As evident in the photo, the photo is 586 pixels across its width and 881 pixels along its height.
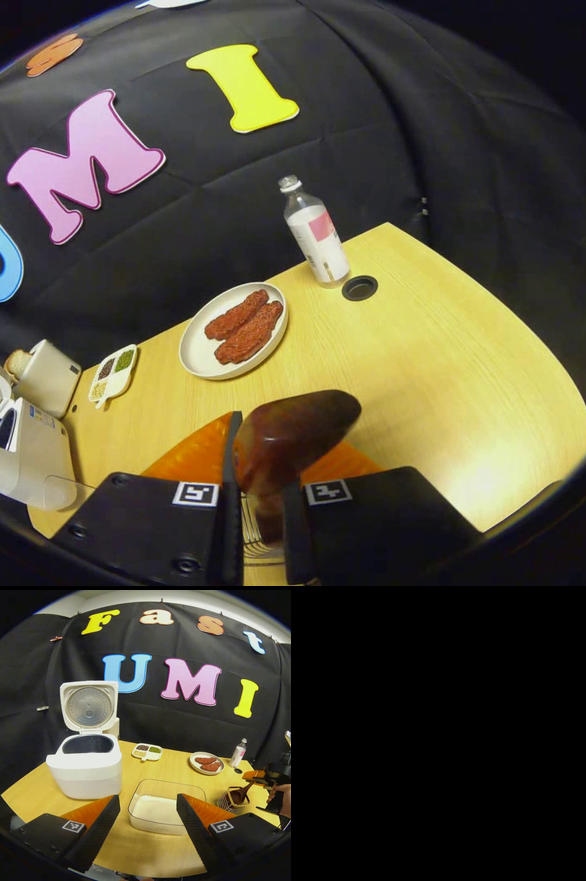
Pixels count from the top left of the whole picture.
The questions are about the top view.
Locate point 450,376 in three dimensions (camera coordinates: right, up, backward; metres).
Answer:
(0.158, -0.089, -0.209)

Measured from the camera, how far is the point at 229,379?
13.24 inches

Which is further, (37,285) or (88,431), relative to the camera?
(37,285)

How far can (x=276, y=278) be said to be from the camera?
0.49 m

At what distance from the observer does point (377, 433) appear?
0.20 meters

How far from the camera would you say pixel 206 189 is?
49.1 centimetres

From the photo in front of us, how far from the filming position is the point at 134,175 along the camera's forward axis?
0.42 m

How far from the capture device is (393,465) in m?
0.16

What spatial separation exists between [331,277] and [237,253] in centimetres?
28.3

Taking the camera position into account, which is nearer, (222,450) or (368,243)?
(222,450)

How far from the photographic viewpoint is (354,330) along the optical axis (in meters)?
0.32

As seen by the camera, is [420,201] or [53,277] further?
[420,201]

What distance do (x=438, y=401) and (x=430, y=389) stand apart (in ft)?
0.06

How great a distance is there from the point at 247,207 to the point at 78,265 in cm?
44.1

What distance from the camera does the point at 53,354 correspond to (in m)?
0.46

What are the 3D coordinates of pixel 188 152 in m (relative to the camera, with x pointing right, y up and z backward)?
(-0.203, 0.336, -0.435)

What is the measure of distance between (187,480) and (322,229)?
0.34 m
